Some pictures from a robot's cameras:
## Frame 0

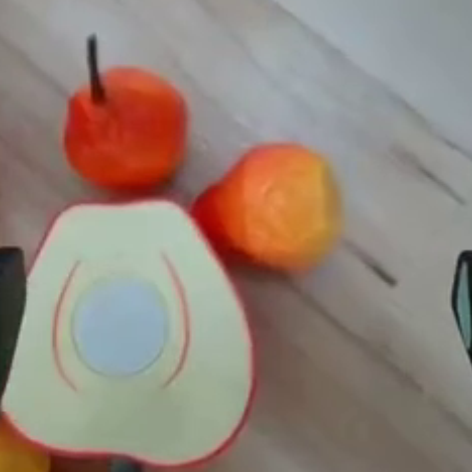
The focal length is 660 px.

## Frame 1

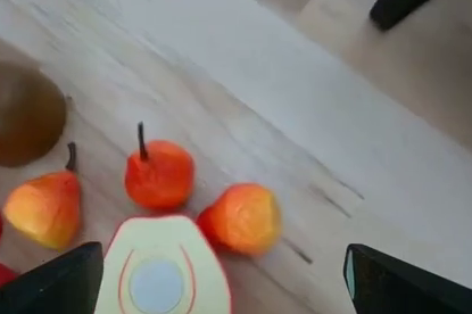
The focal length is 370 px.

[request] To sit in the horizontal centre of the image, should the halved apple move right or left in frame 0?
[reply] right
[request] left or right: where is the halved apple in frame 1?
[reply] left
